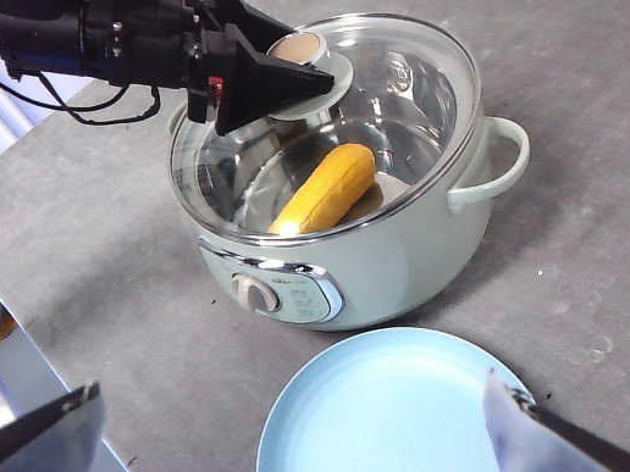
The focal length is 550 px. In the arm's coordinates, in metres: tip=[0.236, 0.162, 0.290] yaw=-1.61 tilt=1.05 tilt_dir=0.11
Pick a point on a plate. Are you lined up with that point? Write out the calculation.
Plate: at (388, 453)
Where the gripper would land if it went straight down: below the image
Offset right in the image ≈ 0.000 m
Offset up in the image ≈ 0.088 m
Image right, in the arm's axes = (cos(yaw), sin(yaw)) = (cos(-1.61), sin(-1.61)) = (-0.039, -0.999)
Image up, in the arm's axes = (-sin(yaw), cos(yaw)) = (0.999, -0.039)
Move = offset right × image right + offset up × image up = 0.000 × (-0.039, -0.999) + 0.088 × (0.999, -0.039) = (0.088, -0.003) m
New position = tip + move = (0.236, 0.162) + (0.088, -0.003) = (0.324, 0.159) m
Length of the move = √(0.088² + (-0.003)²) = 0.088 m
Lined up (within 0.02 m)? 0.088 ≥ 0.02, so no
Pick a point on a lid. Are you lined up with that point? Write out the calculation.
Lid: at (413, 99)
Where the gripper would land if it went straight down: below the image
Offset right in the image ≈ 0.056 m
Offset up in the image ≈ 0.348 m
Image right, in the arm's axes = (cos(yaw), sin(yaw)) = (cos(-1.61), sin(-1.61)) = (-0.039, -0.999)
Image up, in the arm's axes = (-sin(yaw), cos(yaw)) = (0.999, -0.039)
Move = offset right × image right + offset up × image up = 0.056 × (-0.039, -0.999) + 0.348 × (0.999, -0.039) = (0.345, -0.070) m
New position = tip + move = (0.236, 0.162) + (0.345, -0.070) = (0.581, 0.092) m
Length of the move = √(0.345² + (-0.070)²) = 0.352 m
Lined up (within 0.02 m)? 0.352 ≥ 0.02, so no
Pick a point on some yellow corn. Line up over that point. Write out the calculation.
Yellow corn: at (327, 188)
Where the gripper would land if it went straight down: below the image
Offset right in the image ≈ -0.022 m
Offset up in the image ≈ 0.275 m
Image right, in the arm's axes = (cos(yaw), sin(yaw)) = (cos(-1.61), sin(-1.61)) = (-0.039, -0.999)
Image up, in the arm's axes = (-sin(yaw), cos(yaw)) = (0.999, -0.039)
Move = offset right × image right + offset up × image up = -0.022 × (-0.039, -0.999) + 0.275 × (0.999, -0.039) = (0.276, 0.011) m
New position = tip + move = (0.236, 0.162) + (0.276, 0.011) = (0.512, 0.173) m
Length of the move = √(0.276² + 0.011²) = 0.276 m
Lined up to begin with (within 0.02 m)? 0.276 ≥ 0.02, so no
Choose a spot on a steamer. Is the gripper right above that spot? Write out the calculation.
Steamer: at (388, 261)
Where the gripper would land if it went straight down: below the image
Offset right in the image ≈ 0.020 m
Offset up in the image ≈ 0.187 m
Image right, in the arm's axes = (cos(yaw), sin(yaw)) = (cos(-1.61), sin(-1.61)) = (-0.039, -0.999)
Image up, in the arm's axes = (-sin(yaw), cos(yaw)) = (0.999, -0.039)
Move = offset right × image right + offset up × image up = 0.020 × (-0.039, -0.999) + 0.187 × (0.999, -0.039) = (0.186, -0.027) m
New position = tip + move = (0.236, 0.162) + (0.186, -0.027) = (0.422, 0.135) m
Length of the move = √(0.186² + (-0.027)²) = 0.188 m
Lined up (within 0.02 m)? 0.188 ≥ 0.02, so no
